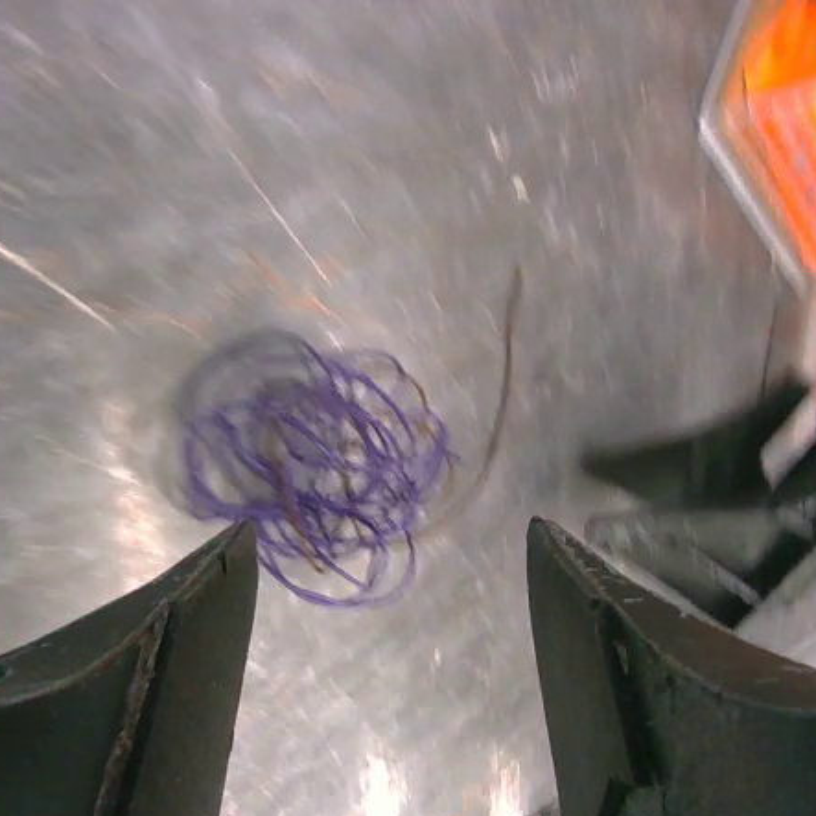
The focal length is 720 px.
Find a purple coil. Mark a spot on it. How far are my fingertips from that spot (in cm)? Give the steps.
Where the fingertips would meet: at (388, 538), depth ≈ 14.9 cm
Purple coil: at (312, 446), depth ≈ 29.8 cm
Ahead = object depth - fingertip depth = 29.8 - 14.9 = 14.9 cm
Right of the fingertips ≈ -3.4 cm
Down from the fingertips ≈ -1.8 cm
Distance = sqrt(ahead^2 + right^2 + down^2) = sqrt(14.9^2 + (-3.4)^2 + (-1.8)^2) = 15.4 cm
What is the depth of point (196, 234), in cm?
25.7
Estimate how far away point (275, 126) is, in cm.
27.1
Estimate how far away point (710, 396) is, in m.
0.486
